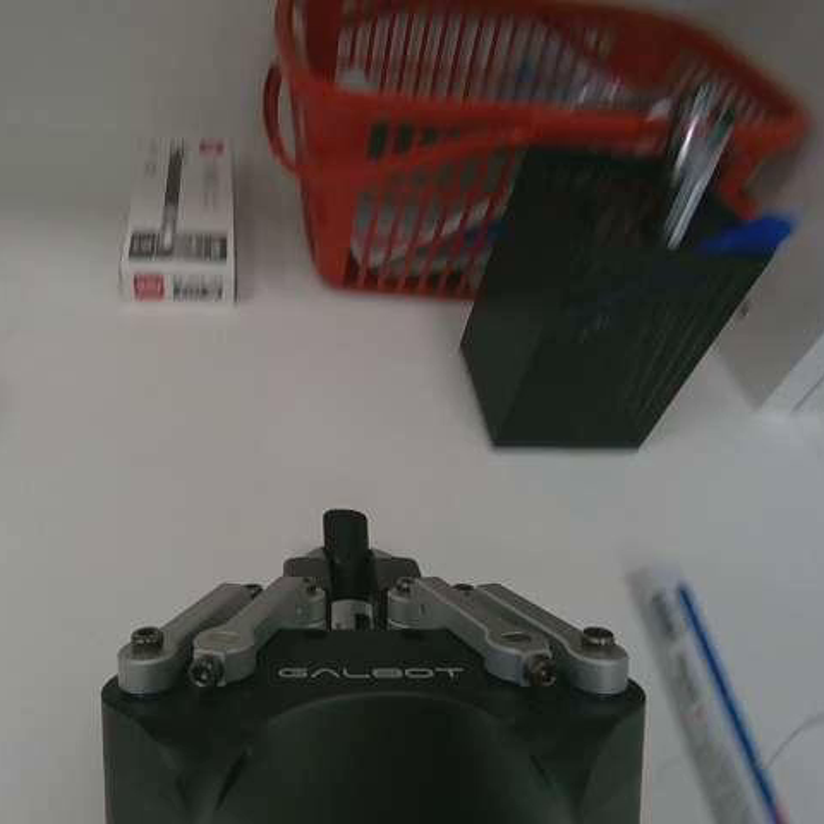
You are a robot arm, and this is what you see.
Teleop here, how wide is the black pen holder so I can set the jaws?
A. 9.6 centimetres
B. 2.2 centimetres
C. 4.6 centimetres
A. 9.6 centimetres

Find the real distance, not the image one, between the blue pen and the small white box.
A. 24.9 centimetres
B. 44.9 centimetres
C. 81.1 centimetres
A. 24.9 centimetres

